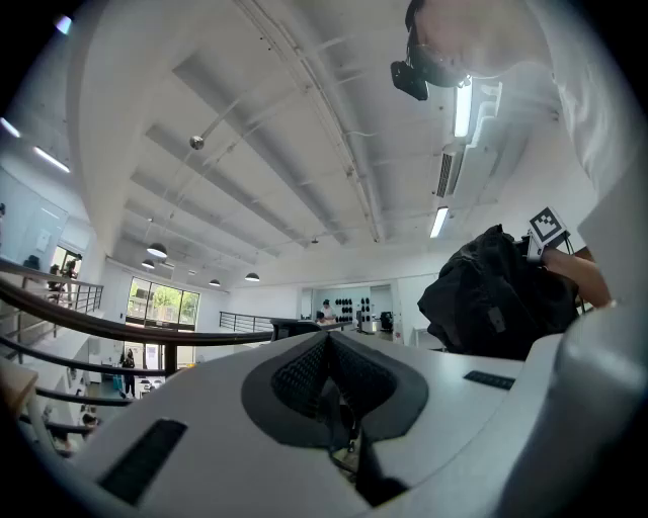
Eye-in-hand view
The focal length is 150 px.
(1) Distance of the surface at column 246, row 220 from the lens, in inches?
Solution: Its depth is about 161.2 inches.
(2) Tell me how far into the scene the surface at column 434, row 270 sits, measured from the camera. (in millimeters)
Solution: Its depth is about 3823 millimeters.
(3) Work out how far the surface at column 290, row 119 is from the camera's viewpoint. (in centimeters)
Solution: It's 168.1 centimeters away.
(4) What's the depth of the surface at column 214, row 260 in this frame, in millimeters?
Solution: The depth is 5802 millimeters.
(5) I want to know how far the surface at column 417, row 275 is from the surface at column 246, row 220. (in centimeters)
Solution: Best guess: 522.2 centimeters.
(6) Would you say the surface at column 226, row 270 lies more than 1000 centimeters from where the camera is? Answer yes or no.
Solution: No
